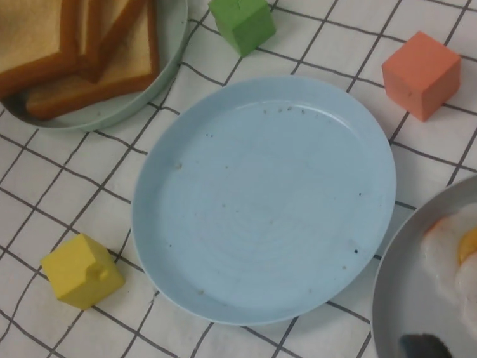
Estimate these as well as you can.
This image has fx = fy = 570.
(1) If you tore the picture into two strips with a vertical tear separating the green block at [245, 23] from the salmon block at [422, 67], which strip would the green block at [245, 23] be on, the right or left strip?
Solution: left
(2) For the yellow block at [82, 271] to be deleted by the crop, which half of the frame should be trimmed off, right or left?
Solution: left
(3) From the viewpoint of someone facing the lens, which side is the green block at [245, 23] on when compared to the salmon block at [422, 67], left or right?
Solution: right
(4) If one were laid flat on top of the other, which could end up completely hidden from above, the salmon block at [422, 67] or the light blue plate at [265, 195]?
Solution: the salmon block
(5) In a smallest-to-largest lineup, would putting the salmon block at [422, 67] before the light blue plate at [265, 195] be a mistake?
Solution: no
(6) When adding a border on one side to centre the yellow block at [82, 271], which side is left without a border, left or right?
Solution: right
